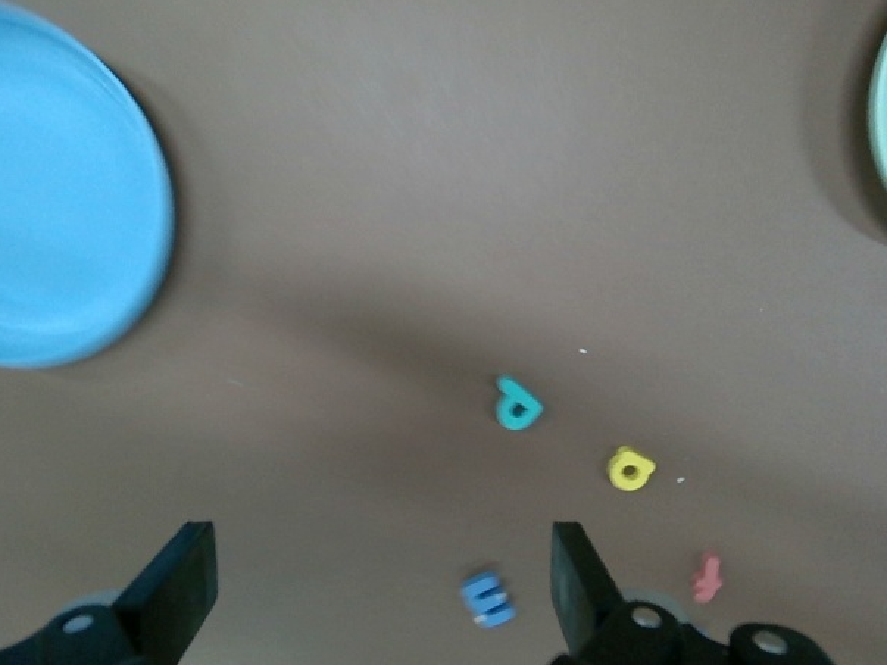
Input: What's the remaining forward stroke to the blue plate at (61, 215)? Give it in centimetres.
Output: ~18.5 centimetres
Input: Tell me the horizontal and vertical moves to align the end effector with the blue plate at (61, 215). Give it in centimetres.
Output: 20.6 centimetres to the left and 10.8 centimetres up
